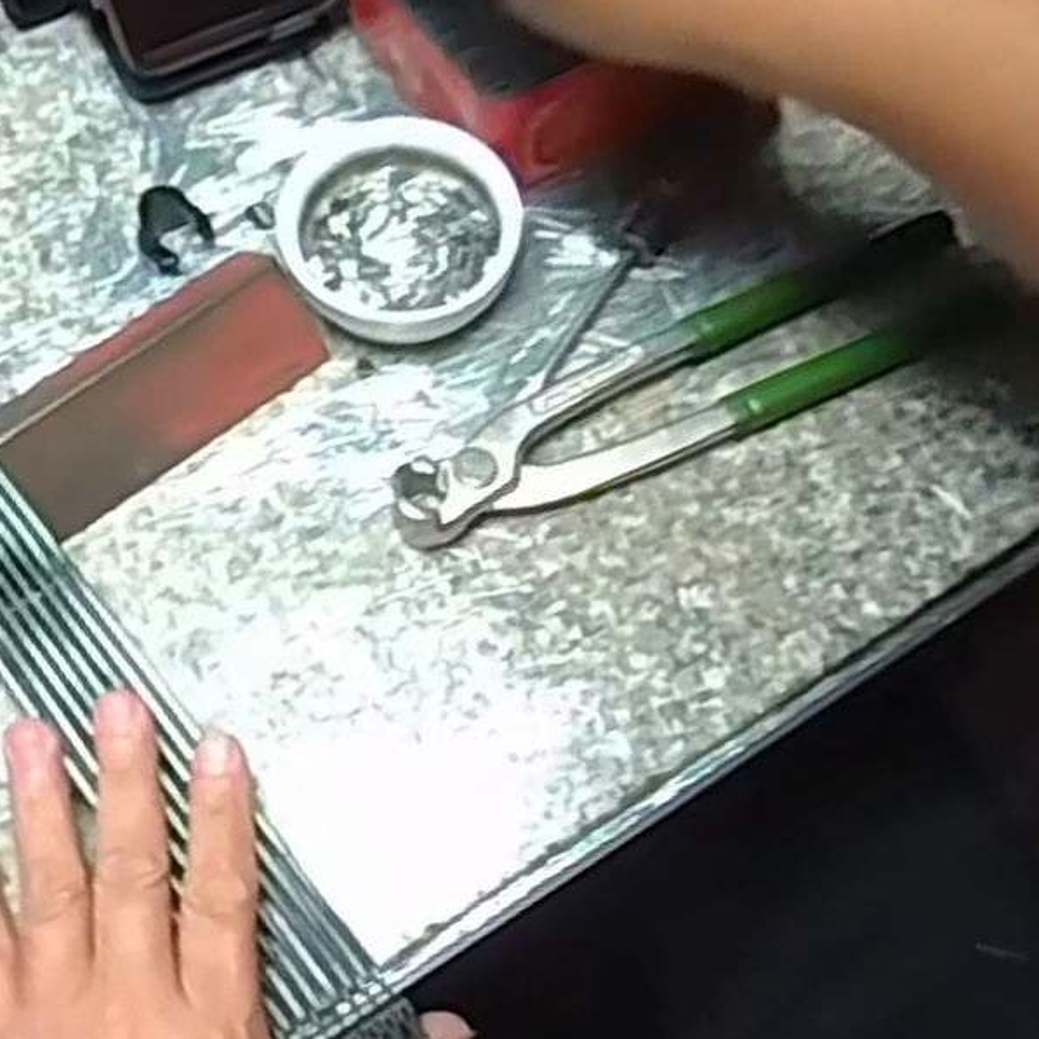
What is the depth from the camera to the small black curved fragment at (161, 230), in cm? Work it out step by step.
Opposite edges: (169, 183), (169, 276)
Actual size across the view ≈ 2.9 cm
Size in the image = 276 − 183 = 93 px
Focal length ≈ 1390 px
Distance from the camera = focal length × actual size ÷ size in the image = 1390 × 2.9 ÷ 93 = 43.3 cm
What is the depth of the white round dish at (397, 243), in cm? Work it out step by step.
Opposite edges: (272, 228), (526, 228)
Actual size across the view ≈ 7.9 cm
Size in the image = 526 − 272 = 254 px
Distance from the camera = focal length × actual size ÷ size in the image = 1390 × 7.9 ÷ 254 = 43.2 cm
